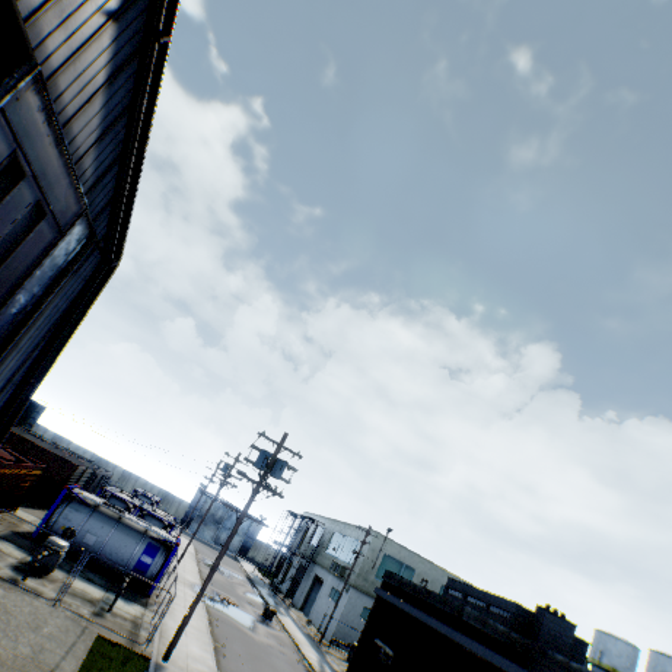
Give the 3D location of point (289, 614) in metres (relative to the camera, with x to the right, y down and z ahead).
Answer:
(-4.41, 26.22, 41.91)

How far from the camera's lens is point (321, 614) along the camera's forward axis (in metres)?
42.2

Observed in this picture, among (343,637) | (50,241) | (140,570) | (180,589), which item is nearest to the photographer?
(50,241)

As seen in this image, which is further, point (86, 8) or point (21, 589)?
point (21, 589)

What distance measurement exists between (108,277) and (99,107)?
647cm

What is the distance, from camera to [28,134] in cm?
901

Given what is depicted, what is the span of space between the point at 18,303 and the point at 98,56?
6.39 meters

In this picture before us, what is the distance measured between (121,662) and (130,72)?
17937 millimetres

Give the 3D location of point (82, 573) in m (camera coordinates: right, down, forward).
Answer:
(-12.59, 11.84, 21.99)

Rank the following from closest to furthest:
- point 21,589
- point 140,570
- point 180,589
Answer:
point 21,589, point 140,570, point 180,589

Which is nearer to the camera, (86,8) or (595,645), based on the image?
(86,8)

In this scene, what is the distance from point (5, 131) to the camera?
8405 mm

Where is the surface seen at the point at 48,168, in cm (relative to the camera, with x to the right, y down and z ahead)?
(-620, -356, 1012)

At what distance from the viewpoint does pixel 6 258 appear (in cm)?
1039

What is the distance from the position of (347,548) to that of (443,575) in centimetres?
946

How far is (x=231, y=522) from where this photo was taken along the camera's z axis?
70.0 meters

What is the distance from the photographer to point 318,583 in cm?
4768

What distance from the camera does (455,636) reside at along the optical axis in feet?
66.4

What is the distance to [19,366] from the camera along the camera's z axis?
14.1 m

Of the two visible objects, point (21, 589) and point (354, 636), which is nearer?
point (21, 589)

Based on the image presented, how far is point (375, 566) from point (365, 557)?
1.25 meters

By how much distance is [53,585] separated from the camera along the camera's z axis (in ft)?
60.7

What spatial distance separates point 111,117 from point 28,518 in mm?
25814
